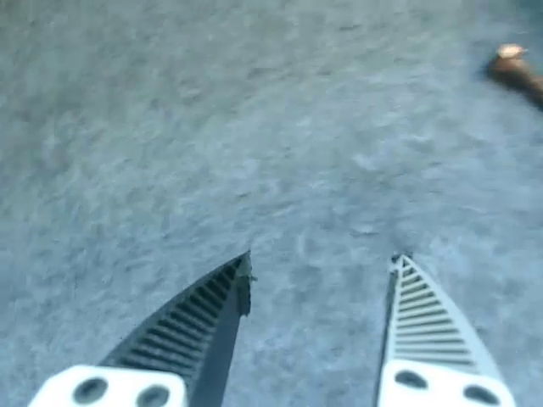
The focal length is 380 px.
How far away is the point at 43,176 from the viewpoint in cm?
23.9

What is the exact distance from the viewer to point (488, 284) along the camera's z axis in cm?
19.5

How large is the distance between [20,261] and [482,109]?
0.923 feet

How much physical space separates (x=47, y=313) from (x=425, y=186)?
0.227m

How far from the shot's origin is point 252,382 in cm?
20.3

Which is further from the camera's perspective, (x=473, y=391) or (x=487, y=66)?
(x=487, y=66)

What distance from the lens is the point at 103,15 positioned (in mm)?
254

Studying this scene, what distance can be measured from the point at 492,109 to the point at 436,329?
0.167m

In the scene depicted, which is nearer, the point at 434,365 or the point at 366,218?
the point at 434,365

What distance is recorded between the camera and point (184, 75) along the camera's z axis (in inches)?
9.37

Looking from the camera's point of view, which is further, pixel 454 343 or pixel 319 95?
pixel 319 95

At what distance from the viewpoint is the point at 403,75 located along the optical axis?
219 mm

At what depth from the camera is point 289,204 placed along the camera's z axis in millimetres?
215

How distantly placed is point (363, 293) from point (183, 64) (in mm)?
174

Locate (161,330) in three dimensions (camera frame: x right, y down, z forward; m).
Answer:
(-0.026, 0.031, 0.092)

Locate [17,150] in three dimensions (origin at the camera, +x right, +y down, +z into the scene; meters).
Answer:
(-0.163, -0.034, 0.245)

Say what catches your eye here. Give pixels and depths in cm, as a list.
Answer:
- bolt [517, 71]: 20.8 cm

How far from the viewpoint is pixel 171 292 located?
8.51 inches
